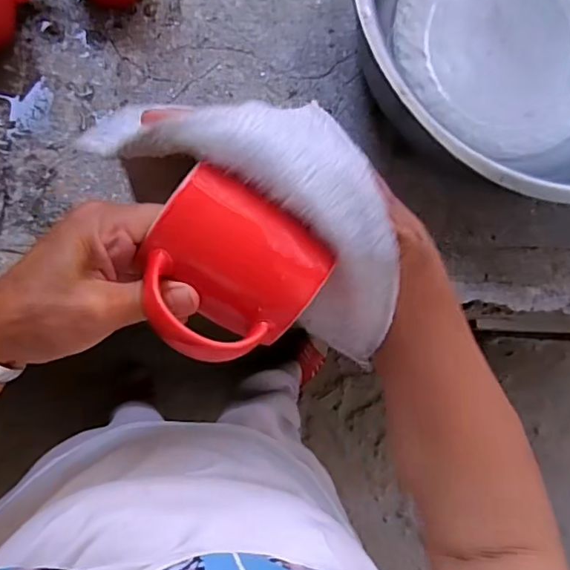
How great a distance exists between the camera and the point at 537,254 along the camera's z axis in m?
0.565

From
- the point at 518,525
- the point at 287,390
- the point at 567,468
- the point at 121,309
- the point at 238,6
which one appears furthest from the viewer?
the point at 567,468

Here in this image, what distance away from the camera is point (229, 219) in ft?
0.832

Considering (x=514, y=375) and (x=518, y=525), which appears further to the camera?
(x=514, y=375)

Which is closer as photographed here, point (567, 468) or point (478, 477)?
point (478, 477)

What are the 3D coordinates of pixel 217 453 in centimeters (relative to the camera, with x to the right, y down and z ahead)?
(-4.8, 11.7, 35.7)

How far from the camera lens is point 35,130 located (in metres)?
0.472

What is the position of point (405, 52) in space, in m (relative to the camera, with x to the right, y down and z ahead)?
(0.110, -0.218, 0.533)

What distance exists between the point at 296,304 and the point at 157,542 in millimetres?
133

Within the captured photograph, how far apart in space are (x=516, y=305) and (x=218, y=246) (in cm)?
39.6

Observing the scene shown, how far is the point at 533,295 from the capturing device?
1.820 feet

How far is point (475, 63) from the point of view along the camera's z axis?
0.554 meters

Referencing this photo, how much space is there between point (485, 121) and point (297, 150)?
14.07 inches

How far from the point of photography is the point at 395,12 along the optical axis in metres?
0.535

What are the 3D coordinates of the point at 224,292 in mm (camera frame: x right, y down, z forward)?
(-31, 4, 259)

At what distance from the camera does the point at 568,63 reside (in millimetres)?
570

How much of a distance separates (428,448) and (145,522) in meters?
0.173

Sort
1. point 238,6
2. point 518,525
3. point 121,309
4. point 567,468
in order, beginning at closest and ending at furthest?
1. point 121,309
2. point 518,525
3. point 238,6
4. point 567,468

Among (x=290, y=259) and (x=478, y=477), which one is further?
(x=478, y=477)

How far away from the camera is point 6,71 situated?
0.472 m

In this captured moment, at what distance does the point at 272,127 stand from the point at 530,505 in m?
0.253

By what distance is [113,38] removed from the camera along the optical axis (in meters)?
0.496

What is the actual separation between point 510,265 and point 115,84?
0.419 metres
